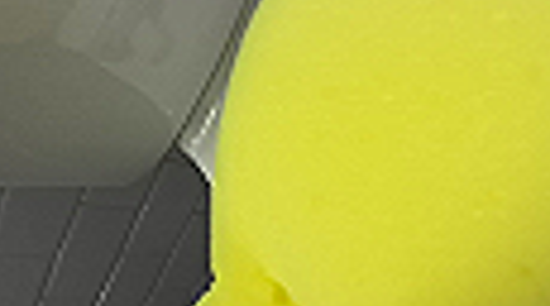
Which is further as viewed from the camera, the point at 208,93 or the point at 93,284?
the point at 93,284

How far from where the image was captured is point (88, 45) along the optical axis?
0.243 metres

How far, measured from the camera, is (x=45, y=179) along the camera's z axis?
0.304m

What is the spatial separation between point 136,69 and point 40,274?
413 millimetres

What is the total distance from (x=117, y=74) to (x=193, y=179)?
0.341m

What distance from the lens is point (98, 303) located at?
63.0 cm

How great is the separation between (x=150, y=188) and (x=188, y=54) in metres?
0.327

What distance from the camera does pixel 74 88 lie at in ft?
0.834

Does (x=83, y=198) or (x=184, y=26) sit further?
(x=83, y=198)

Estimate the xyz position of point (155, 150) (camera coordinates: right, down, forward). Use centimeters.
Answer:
(-8.8, -0.1, 31.7)

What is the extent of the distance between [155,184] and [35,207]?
136 millimetres

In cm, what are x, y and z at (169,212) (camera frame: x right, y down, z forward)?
(-14.8, 8.6, 60.2)

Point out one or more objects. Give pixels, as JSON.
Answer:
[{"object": "sponge", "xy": [451, 164]}]

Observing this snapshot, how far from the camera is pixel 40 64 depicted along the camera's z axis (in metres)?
0.238

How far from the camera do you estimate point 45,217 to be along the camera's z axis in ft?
1.666

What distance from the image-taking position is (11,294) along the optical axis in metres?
0.542

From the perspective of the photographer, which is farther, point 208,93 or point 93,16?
point 208,93

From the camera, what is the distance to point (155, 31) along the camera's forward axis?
0.256 meters
